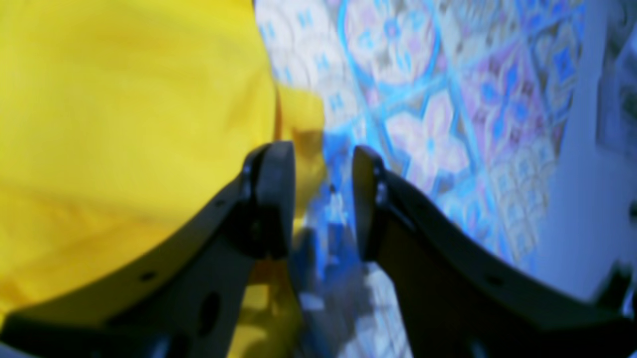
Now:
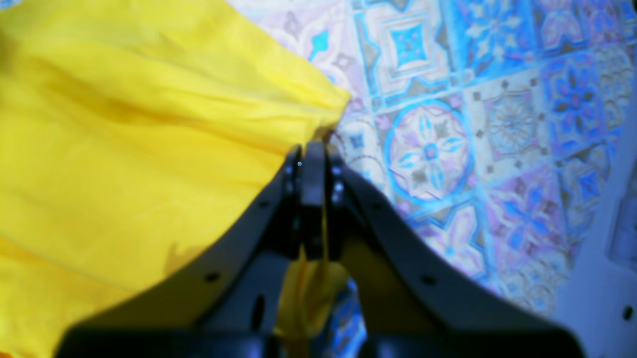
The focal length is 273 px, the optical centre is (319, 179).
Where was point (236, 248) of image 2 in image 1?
on the gripper
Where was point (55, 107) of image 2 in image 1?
out of view
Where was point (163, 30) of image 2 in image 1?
out of view
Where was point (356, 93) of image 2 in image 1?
out of view
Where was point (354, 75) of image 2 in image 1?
out of view
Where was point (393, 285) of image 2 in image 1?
on the gripper
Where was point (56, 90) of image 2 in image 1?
out of view
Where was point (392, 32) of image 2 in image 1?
out of view
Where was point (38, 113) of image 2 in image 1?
out of view
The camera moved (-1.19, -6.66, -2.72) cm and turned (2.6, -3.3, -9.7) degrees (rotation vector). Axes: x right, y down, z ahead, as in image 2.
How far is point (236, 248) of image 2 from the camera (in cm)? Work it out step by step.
In image 1: it moves with the camera, so can't triangulate
Depth ≈ 6.6 cm
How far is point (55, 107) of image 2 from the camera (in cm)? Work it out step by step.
In image 1: out of view, so can't triangulate
Depth ≈ 13.8 cm
